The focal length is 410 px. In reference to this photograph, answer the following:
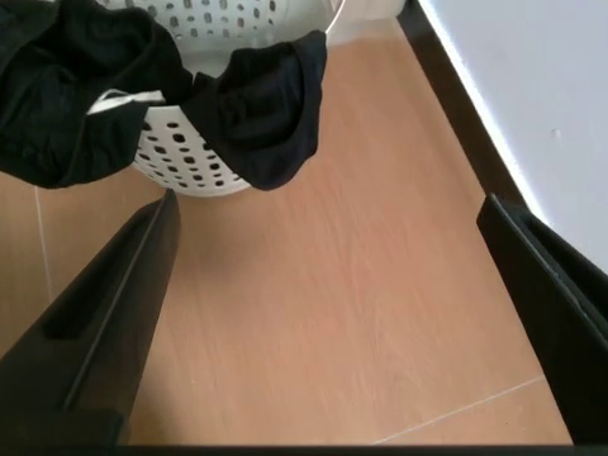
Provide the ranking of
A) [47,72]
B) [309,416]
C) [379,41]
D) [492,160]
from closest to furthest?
1. [47,72]
2. [309,416]
3. [492,160]
4. [379,41]

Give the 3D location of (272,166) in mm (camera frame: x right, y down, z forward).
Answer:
(-39, -78, 529)

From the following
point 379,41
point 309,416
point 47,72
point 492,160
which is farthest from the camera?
point 379,41

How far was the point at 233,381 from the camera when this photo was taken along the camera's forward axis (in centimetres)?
69.0

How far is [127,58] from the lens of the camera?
18.27 inches

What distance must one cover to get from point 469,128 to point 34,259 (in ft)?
2.829

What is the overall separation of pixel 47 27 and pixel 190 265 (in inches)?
16.88

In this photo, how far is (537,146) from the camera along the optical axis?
0.692 metres

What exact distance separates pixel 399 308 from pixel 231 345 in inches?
12.01

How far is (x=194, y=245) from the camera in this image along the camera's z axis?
0.764 m

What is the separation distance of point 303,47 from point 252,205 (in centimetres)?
37.1

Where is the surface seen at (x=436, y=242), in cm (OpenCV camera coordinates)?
(25.5, 2.8, 79.7)

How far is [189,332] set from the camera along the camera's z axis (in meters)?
0.712

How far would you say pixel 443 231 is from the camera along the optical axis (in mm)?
805

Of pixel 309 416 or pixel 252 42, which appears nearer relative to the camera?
pixel 309 416

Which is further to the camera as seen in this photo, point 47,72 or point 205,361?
point 205,361

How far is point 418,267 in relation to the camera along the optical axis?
778 millimetres

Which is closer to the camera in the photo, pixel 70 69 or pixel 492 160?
pixel 70 69

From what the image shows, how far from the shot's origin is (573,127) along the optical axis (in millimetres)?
617

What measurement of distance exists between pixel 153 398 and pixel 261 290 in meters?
0.248

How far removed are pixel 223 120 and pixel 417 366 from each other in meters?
0.522

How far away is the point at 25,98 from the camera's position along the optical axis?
44.3 centimetres

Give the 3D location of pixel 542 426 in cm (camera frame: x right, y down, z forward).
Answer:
(40.9, 33.9, 70.5)
